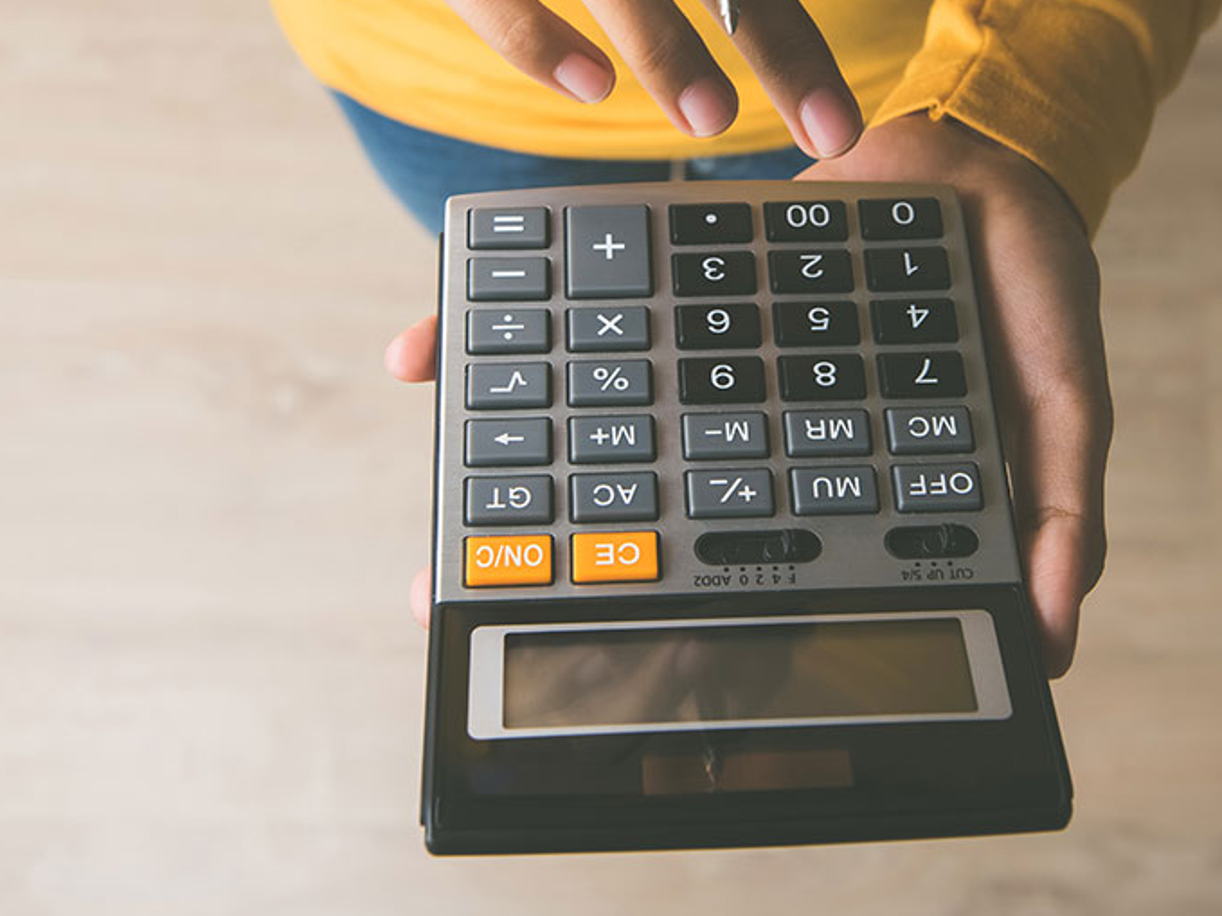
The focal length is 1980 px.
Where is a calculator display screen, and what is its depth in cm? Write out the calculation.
Location: (738, 672)
Endpoints: (504, 681), (967, 668)
Size in pixels = √((967 - 504)² + (681 - 668)²) = 463 px
Real size ≈ 12.1 cm
Depth = focal length · real size / size in pixels = 1980 · 12.1 / 463 = 51.7 cm
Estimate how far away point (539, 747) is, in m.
0.503
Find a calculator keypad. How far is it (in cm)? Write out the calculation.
Location: (715, 391)
Endpoints: (447, 375), (990, 405)
Size in pixels = √((990 - 447)² + (405 - 375)²) = 544 px
Real size ≈ 15.4 cm
Depth = focal length · real size / size in pixels = 1980 · 15.4 / 544 = 56.1 cm
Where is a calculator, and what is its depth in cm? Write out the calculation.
Location: (726, 526)
Endpoints: (646, 188), (790, 843)
Size in pixels = √((790 - 646)² + (843 - 188)²) = 671 px
Real size ≈ 18.2 cm
Depth = focal length · real size / size in pixels = 1980 · 18.2 / 671 = 53.7 cm
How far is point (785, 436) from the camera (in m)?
0.552
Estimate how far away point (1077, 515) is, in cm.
53.6
